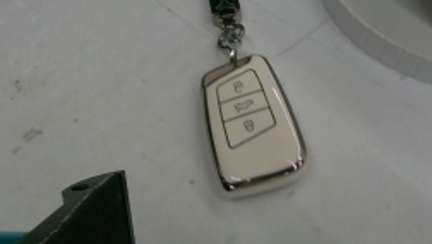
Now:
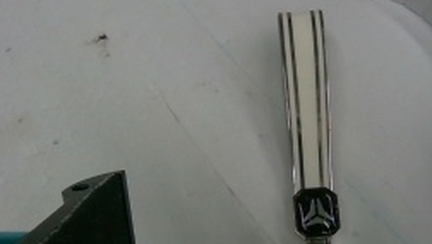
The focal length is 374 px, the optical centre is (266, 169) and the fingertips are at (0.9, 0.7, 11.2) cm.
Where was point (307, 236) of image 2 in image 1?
[220, 14]
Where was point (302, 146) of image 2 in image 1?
out of view
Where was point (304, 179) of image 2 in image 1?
out of view
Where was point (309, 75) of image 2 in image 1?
out of view
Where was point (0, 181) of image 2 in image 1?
[1, 23]
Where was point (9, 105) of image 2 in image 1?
out of view
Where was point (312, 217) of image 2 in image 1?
[222, 5]
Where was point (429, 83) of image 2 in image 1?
out of view
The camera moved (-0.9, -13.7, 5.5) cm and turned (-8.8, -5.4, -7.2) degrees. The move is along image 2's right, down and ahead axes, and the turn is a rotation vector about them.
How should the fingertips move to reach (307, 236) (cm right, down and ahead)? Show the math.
In image 1: (220, 14)
Lens distortion: small
Corrected for the turn = (220, 14) rotated by (8.8, 5.4, 7.2) degrees = (278, -60)
Disparity in y = -60 - 236 = -296 px
Pixels from centre = -60 - 169 = -229 px
Depth = (focal length * move down - pixels from centre * move ahead) / disparity = (374 * (-13.7) - (-229) * 5.5) / (-296) = (-5123.8 - (-1259.5)) / (-296) = -3864.3 / (-296) = 13.1 cm
Right of the camera = (x - centre x) * depth / focal length = (307 - 266) * 13.1 / 374 = 1.4 cm
Down from the camera = (y - centre y) * depth / focal length = (236 - 169) * 13.1 / 374 = 2.3 cm
Offset = (right, down, depth) - fingertips = (1.4, 2.3, 13.1) - (0.9, 0.7, 11.2) = (0.5, 1.6, 1.9) cm
Would closing now pinch that exact spot? no
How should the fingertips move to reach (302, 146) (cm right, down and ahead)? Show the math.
In image 1: out of view, so can't triangulate
Estimated depth ≈ 13.8 cm
Right of the camera = (x - centre x) * depth / focal length = (302 - 266) * 13.8 / 374 = 1.3 cm
Down from the camera = (y - centre y) * depth / focal length = (146 - 169) * 13.8 / 374 = -0.8 cm
Offset = (right, down, depth) - fingertips = (1.3, -0.8, 13.8) - (0.9, 0.7, 11.2) = (0.4, -1.5, 2.6) cm
Would closing now pinch that exact spot? no
